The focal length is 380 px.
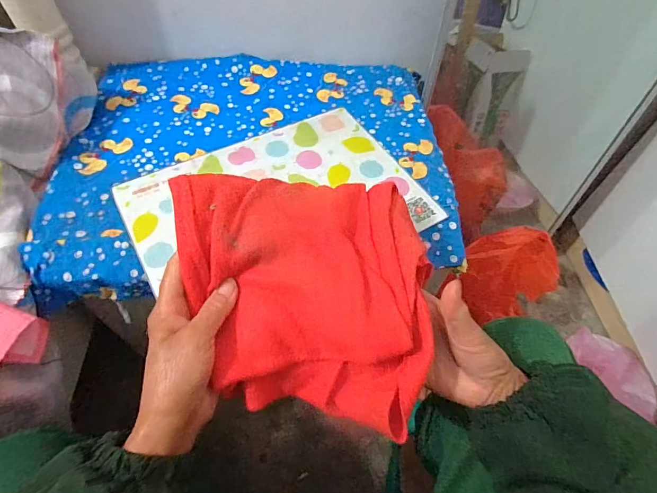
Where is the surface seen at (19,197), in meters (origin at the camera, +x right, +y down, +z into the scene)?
(-0.363, -0.057, 0.449)

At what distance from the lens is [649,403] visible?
0.808 metres

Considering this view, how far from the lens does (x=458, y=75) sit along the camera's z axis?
1.300 m

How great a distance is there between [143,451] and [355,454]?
2.035ft

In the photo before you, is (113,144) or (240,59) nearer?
(113,144)

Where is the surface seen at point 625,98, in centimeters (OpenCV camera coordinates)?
(60.8, -30.3, 78.3)

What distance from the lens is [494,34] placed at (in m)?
1.291

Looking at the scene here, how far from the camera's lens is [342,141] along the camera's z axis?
0.545 metres

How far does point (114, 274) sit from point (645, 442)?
506 mm

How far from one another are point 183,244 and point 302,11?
49.5cm

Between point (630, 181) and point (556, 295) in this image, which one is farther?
point (556, 295)

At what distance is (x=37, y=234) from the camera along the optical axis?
44.1 centimetres

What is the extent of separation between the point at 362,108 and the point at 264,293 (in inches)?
15.41

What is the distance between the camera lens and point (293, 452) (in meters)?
0.775

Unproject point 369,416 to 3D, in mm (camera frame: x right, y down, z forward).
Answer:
(29, 122, 274)

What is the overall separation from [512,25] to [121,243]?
1.326 m

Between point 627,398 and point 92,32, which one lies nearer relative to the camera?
point 92,32

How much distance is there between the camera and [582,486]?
272 millimetres

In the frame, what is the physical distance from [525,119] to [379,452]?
40.88 inches

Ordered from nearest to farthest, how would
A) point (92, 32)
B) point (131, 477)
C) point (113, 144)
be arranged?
point (131, 477) → point (113, 144) → point (92, 32)

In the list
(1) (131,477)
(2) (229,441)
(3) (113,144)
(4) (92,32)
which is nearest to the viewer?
(1) (131,477)

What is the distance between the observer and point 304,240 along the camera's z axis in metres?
0.324

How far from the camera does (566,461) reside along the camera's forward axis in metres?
0.280
